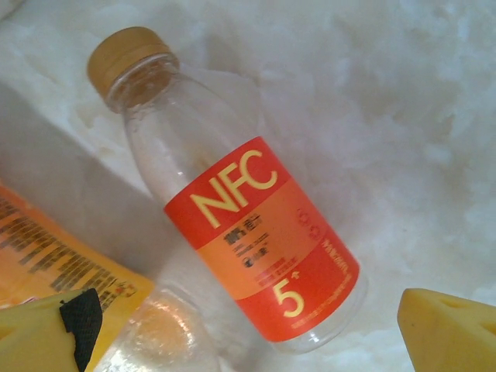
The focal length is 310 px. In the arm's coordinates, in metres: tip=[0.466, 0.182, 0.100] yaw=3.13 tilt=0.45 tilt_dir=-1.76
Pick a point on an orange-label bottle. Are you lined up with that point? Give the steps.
Orange-label bottle: pixel (246, 217)
Spot straight below the gripper: (243, 278)
Gap right in the image ≈ 0.001 m
Gap up in the image ≈ 0.024 m
Image right, in the arm's axes = (cos(yaw), sin(yaw)) = (cos(3.13), sin(3.13)) = (-1.000, 0.012)
Image up, in the arm's axes = (-sin(yaw), cos(yaw)) = (-0.012, -1.000)
Move = gap right × image right + gap up × image up = 0.001 × (-1.000, 0.012) + 0.024 × (-0.012, -1.000) = (-0.001, -0.024) m
Target = tip + move = (0.466, 0.182) + (-0.001, -0.024) = (0.465, 0.158) m
Distance to move = √((-0.001)² + (-0.024)²) = 0.024 m
Lined up (within 0.02 m)? 0.024 ≥ 0.02, so no
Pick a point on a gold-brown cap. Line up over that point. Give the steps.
Gold-brown cap: pixel (129, 46)
Spot straight below the gripper: (243, 278)
Gap right in the image ≈ -0.048 m
Gap up in the image ≈ 0.097 m
Image right, in the arm's axes = (cos(yaw), sin(yaw)) = (cos(3.13), sin(3.13)) = (-1.000, 0.012)
Image up, in the arm's axes = (-sin(yaw), cos(yaw)) = (-0.012, -1.000)
Move = gap right × image right + gap up × image up = -0.048 × (-1.000, 0.012) + 0.097 × (-0.012, -1.000) = (0.047, -0.098) m
Target = tip + move = (0.466, 0.182) + (0.047, -0.098) = (0.513, 0.084) m
Distance to move = √(0.047² + (-0.098)²) = 0.109 m
Lined up to begin with (within 0.02 m)? 0.109 ≥ 0.02, so no
